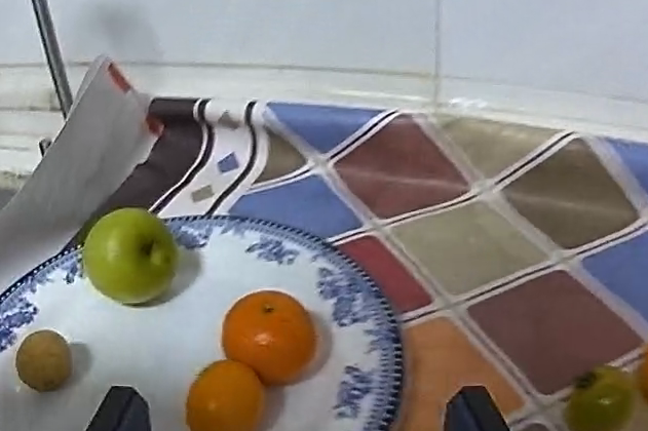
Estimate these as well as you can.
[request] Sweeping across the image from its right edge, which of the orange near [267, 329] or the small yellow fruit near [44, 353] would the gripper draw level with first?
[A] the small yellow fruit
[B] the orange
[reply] [B]
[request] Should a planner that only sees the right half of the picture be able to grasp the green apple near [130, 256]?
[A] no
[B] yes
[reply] [A]
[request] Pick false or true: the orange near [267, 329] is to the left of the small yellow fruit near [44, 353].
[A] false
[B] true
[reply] [A]
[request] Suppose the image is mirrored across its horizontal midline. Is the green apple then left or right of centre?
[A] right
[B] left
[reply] [B]
